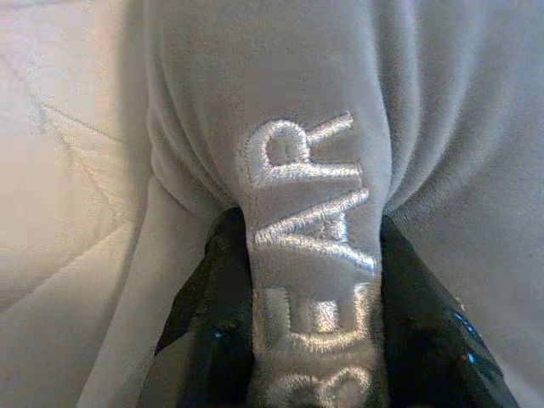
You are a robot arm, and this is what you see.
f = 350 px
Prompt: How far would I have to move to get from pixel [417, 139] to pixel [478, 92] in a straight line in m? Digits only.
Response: 0.021

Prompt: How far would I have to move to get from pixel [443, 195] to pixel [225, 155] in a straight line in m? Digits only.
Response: 0.058

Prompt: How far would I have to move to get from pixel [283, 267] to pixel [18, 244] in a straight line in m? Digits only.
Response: 0.082

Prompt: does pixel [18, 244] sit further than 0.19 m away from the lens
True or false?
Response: false

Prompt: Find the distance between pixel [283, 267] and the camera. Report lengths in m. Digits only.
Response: 0.064

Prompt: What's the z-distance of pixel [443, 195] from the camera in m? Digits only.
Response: 0.091

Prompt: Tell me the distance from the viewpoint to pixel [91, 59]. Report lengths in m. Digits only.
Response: 0.135

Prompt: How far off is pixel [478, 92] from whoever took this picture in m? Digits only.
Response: 0.086

